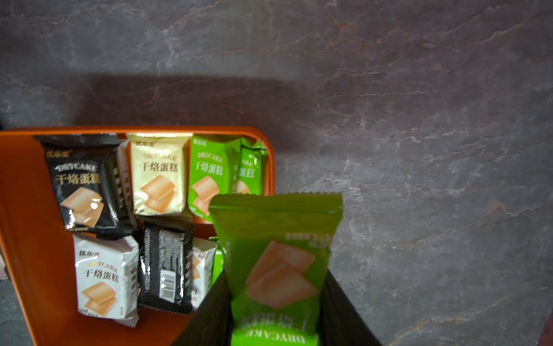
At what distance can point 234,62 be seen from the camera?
6.78 inches

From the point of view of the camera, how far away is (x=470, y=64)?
0.620 feet

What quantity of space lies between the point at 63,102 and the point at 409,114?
32.0 cm

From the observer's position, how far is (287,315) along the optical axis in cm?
8.2

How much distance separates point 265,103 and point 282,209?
127 mm

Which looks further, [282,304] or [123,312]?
[123,312]

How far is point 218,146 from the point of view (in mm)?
153

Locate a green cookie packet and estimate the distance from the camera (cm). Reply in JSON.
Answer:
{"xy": [277, 240], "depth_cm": 7.5}

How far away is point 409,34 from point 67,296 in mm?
378

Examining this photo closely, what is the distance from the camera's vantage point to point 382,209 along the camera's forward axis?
8.46 inches

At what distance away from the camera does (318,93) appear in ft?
0.60

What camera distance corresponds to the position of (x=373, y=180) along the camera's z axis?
20.6cm

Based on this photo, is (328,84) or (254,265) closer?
(254,265)

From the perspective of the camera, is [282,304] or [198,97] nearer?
[282,304]

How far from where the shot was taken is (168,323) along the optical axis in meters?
0.19

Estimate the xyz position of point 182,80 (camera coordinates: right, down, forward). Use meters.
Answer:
(-0.080, -0.073, 0.172)

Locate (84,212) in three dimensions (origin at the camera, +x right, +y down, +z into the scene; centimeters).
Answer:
(-15.2, 3.2, 15.6)

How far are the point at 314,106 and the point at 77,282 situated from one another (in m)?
0.26
